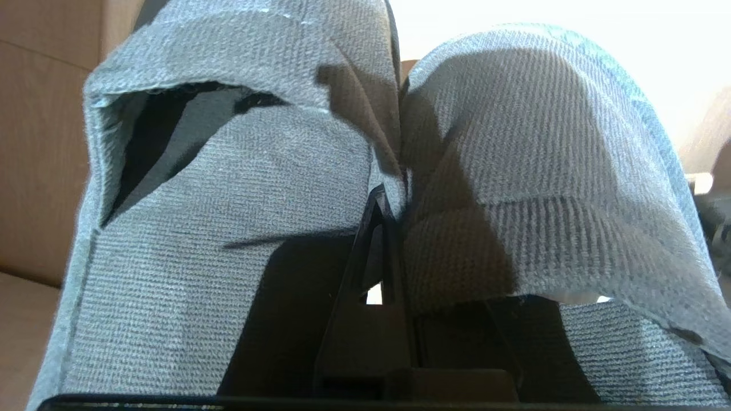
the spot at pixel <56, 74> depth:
0.41 m.
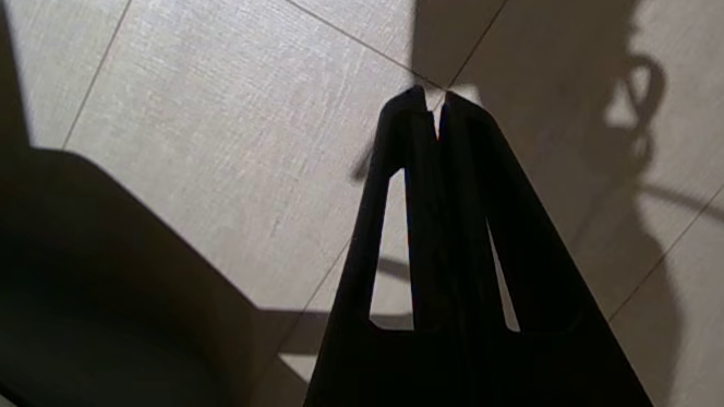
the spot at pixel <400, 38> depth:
0.43 m.
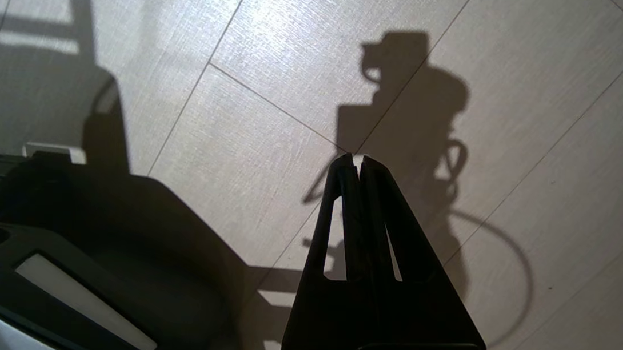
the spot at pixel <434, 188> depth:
0.46 m.
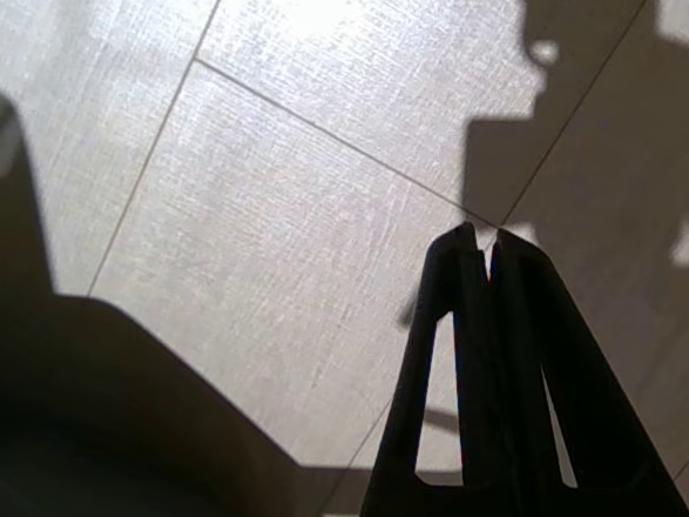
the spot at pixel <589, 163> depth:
0.42 m.
